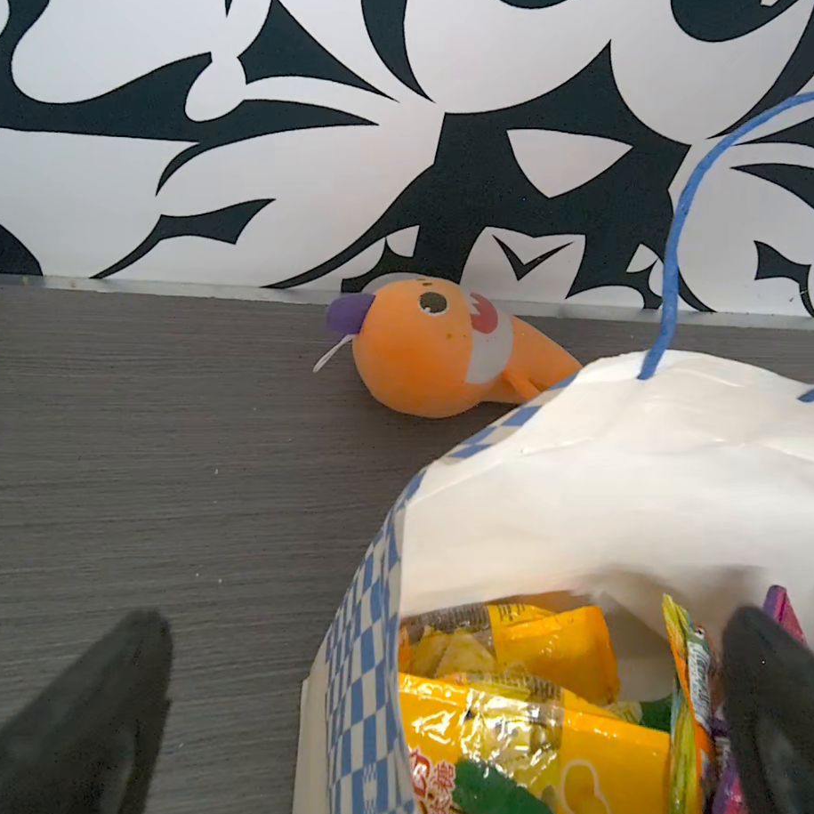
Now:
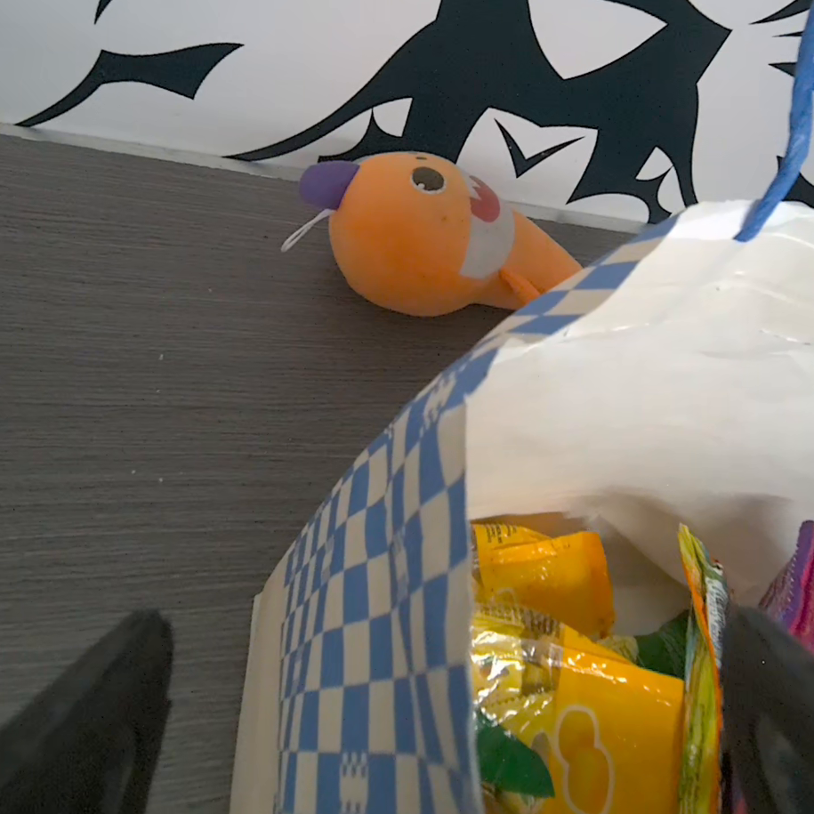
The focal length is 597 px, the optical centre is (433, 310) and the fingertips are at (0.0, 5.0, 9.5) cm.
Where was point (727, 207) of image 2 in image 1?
[624, 362]
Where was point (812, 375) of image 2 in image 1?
[748, 465]
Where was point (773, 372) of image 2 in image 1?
[715, 464]
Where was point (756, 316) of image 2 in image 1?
[684, 425]
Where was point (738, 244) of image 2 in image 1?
[641, 381]
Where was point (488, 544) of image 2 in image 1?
[501, 622]
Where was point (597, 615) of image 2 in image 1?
[604, 683]
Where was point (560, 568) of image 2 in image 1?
[566, 641]
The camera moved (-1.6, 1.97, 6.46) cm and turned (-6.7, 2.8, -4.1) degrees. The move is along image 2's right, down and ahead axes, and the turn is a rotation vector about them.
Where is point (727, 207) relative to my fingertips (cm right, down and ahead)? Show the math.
Match in image 1: (624, 362)
Lens distortion: small
With the camera's turn undone = (624, 362) rotated by (6.7, -2.8, 4.1) degrees = (590, 304)
Disparity in x = 590 − 727 = -137 px
Pixels from centre = 590 − 433 = 157 px
Depth = (focal length × move right − pixels from centre × move ahead) ÷ disparity = (597 × (-1.6) − 157 × 6.46) ÷ (-137) = (-955.2 − 1014.22) ÷ (-137) = -1969.42 ÷ (-137) = 14.4 cm
Right of the camera ≈ 7.0 cm
Down from the camera ≈ -2.3 cm
From the fingertips = (right, down, depth) − fingertips = (7.0, -2.3, 14.4) − (0.0, 5.0, 9.5) = (7.0, -7.3, 4.9) cm
Would the fingertips close on that exact spot? no
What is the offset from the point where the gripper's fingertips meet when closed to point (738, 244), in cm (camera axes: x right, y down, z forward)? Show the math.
Match in image 1: (641, 381)
Lens distortion: small
With the camera's turn undone = (641, 381) rotated by (6.7, -2.8, 4.1) degrees = (604, 324)
Disparity in x = 604 − 738 = -134 px
Pixels from centre = 604 − 433 = 171 px
Depth = (focal length × move right − pixels from centre × move ahead) ÷ disparity = (597 × (-1.6) − 171 × 6.46) ÷ (-134) = (-955.2 − 1104.66) ÷ (-134) = -2059.86 ÷ (-134) = 15.4 cm
Right of the camera = (x − centre x) × depth ÷ focal length = (738 − 433) × 15.4 ÷ 597 = 7.9 cm
Down from the camera = (y − centre y) × depth ÷ focal length = (244 − 310) × 15.4 ÷ 597 = -1.7 cm
From the fingertips = (right, down, depth) − fingertips = (7.9, -1.7, 15.4) − (0.0, 5.0, 9.5) = (7.9, -6.7, 5.9) cm
Would the fingertips close on that exact spot? no
